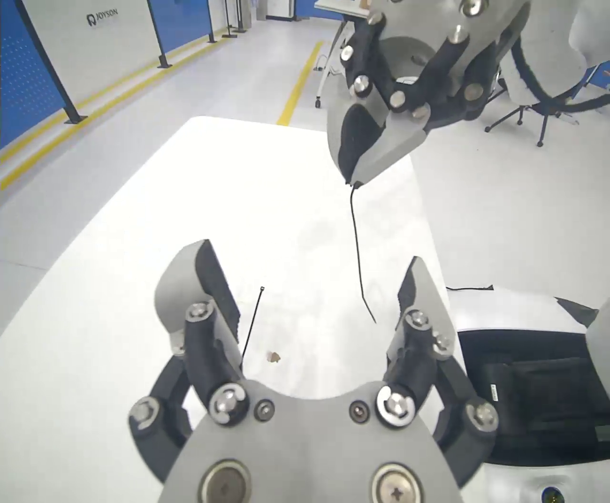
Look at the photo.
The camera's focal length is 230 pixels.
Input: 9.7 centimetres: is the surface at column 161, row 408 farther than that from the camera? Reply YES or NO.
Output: NO
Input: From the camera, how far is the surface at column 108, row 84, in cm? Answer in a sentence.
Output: It's roughly 187.5 centimetres from the lens.
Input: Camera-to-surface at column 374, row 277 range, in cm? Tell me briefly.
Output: About 35.0 centimetres from the camera.
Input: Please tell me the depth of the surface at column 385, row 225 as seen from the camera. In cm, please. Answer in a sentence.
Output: That's 41.7 centimetres.
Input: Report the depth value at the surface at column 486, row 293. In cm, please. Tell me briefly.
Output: Looks like 67.2 centimetres.
